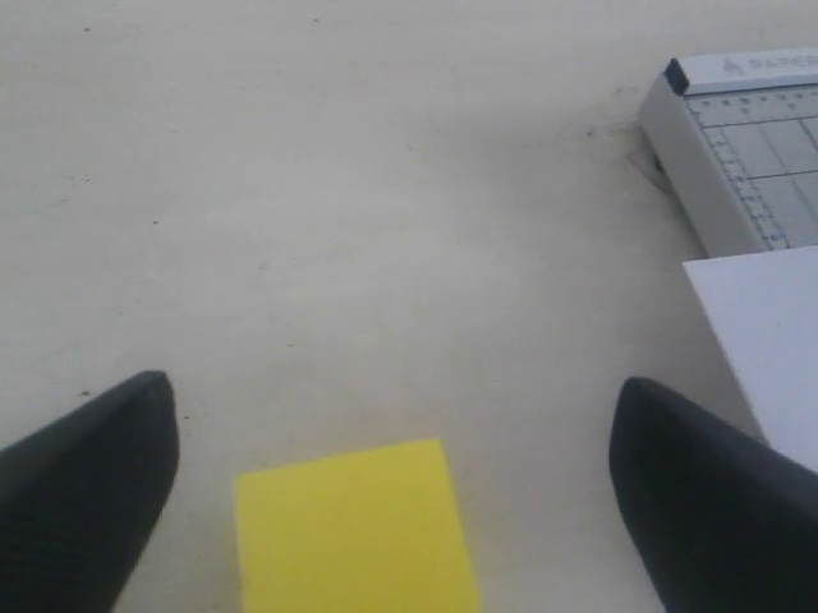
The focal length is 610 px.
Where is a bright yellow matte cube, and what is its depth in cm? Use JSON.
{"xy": [355, 533], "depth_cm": 17.0}
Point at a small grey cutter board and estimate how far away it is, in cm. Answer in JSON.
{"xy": [729, 120], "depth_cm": 29.1}
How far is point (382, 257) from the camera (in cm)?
28.3
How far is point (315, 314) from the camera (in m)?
0.267
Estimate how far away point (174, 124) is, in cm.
31.0
